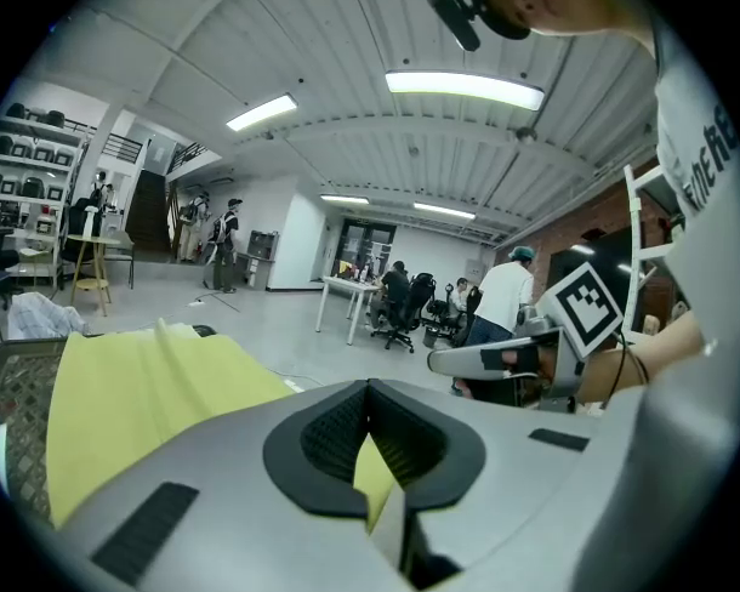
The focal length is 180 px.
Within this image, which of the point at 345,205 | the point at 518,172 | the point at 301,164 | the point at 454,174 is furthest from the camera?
the point at 345,205

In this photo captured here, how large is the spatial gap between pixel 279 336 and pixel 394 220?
163.07 inches

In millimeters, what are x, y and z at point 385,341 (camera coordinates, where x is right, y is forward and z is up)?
(232, 2734, -695)

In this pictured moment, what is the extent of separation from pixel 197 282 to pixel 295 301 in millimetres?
1976

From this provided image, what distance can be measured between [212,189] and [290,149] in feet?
11.86

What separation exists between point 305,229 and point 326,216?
918 millimetres

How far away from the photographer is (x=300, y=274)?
4.53 m

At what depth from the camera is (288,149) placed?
101.51 inches

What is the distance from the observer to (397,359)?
2.20 metres

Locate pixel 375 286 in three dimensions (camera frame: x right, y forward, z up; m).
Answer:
(0.079, 2.648, 0.134)

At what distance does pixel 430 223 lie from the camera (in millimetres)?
4617

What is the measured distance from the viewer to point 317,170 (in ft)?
10.81

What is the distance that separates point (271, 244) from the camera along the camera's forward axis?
11.847ft

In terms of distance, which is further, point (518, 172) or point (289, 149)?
point (289, 149)

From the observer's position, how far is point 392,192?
365.3cm

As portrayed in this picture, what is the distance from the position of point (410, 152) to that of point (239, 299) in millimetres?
3562

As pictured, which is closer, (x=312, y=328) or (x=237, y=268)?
(x=312, y=328)

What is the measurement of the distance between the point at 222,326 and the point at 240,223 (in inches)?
135.56

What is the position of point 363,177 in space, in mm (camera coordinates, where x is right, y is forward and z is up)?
(-128, 3386, 2458)

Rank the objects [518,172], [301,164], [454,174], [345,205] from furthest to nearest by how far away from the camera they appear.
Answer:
[345,205]
[301,164]
[454,174]
[518,172]

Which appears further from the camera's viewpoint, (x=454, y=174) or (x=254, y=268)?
(x=254, y=268)

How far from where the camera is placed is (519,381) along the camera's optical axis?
0.14 meters

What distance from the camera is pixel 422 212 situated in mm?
4186
